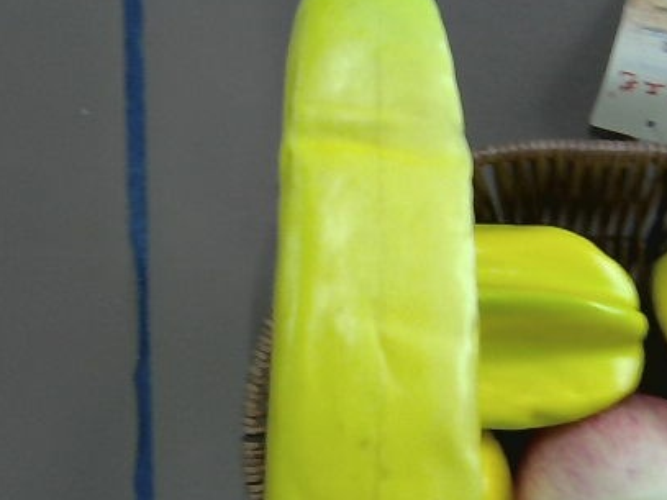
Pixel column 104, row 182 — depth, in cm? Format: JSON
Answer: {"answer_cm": 34.8}
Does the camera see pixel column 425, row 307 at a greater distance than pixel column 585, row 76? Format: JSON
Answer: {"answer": false}
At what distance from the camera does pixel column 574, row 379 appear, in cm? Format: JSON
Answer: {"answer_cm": 25.4}
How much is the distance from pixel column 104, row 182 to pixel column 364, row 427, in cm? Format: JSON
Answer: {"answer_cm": 26.6}
